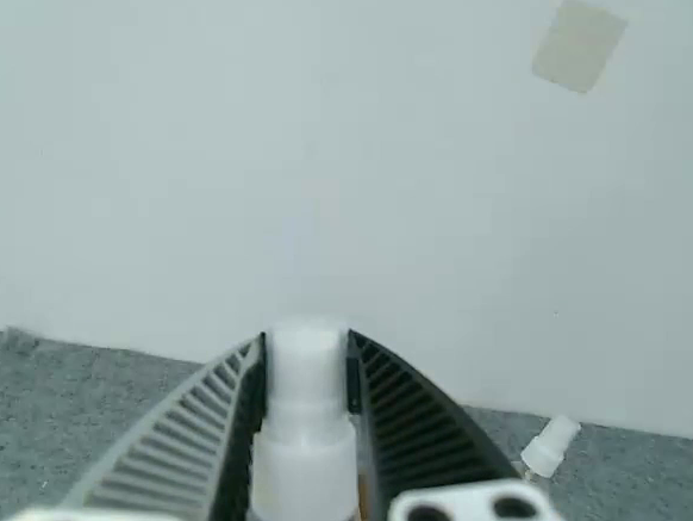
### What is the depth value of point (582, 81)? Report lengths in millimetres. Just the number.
479

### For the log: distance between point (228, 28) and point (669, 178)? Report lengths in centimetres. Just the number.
42.1

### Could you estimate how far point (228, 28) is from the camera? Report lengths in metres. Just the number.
0.444

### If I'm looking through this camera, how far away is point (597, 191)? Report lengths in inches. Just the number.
20.6

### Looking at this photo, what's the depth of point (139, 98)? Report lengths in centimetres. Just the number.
46.8

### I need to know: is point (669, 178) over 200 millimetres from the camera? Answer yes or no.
yes

